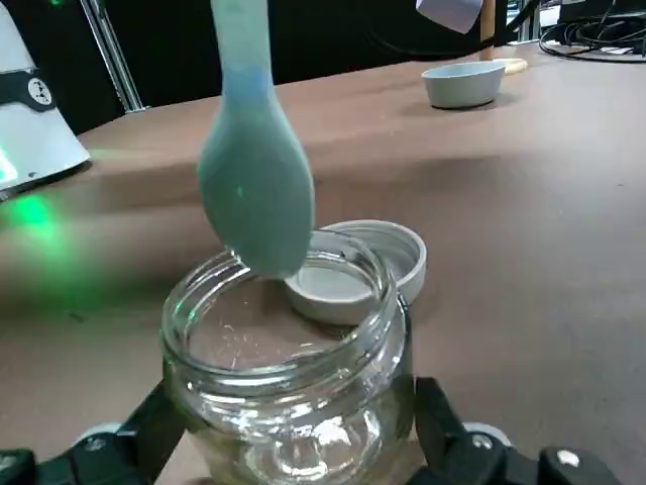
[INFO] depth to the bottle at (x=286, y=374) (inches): 4
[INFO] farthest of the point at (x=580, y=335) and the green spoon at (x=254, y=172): point at (x=580, y=335)
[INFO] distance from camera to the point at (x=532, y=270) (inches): 9
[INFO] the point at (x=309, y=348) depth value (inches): 8
